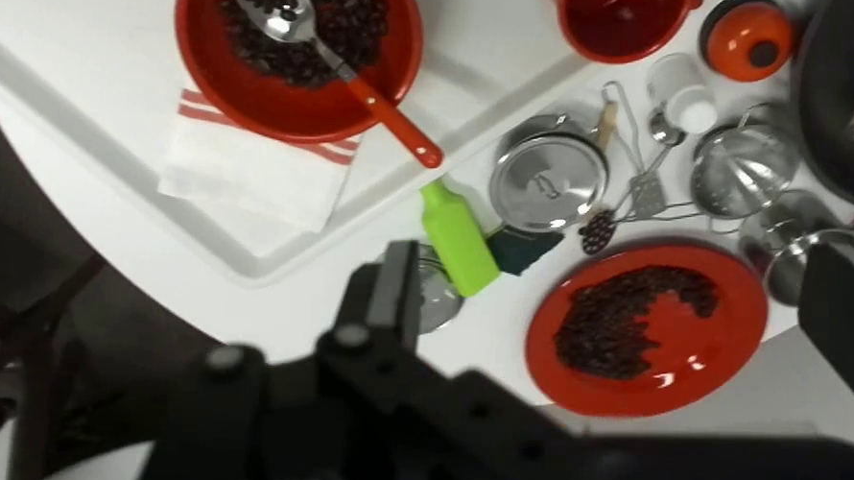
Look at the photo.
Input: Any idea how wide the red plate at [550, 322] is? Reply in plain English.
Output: The width across the red plate at [550, 322] works out to 238 millimeters.
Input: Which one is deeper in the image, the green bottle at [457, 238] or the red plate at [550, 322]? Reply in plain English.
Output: Between the red plate at [550, 322] and the green bottle at [457, 238], the greater distance from the camera belongs to the red plate.
